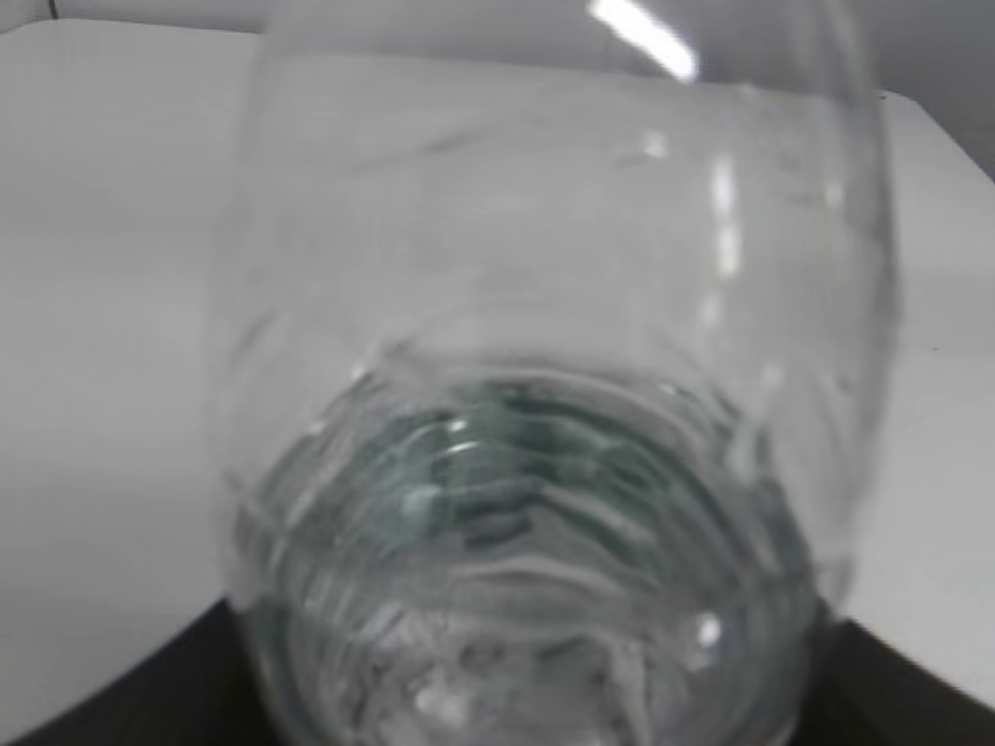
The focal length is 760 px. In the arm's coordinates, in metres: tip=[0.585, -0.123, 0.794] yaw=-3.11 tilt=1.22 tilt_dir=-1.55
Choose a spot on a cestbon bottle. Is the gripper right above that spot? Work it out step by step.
Cestbon bottle: pixel (544, 389)
Going straight down, the gripper lands at: (503, 732)
Error right in the picture ≈ 0.013 m
Error up in the picture ≈ 0.100 m
Picture right, in the arm's axes = (cos(yaw), sin(yaw)) = (cos(-3.11), sin(-3.11)) = (-1.000, -0.032)
Picture up, in the arm's axes = (-sin(yaw), cos(yaw)) = (0.032, -1.000)
Move = error right × picture right + error up × picture up = 0.013 × (-1.000, -0.032) + 0.100 × (0.032, -1.000) = (-0.010, -0.100) m
Target = tip + move = (0.585, -0.123) + (-0.010, -0.100) = (0.575, -0.223) m
Distance to move = √((-0.010)² + (-0.100)²) = 0.100 m
Lined up (within 0.02 m)? 0.100 ≥ 0.02, so no
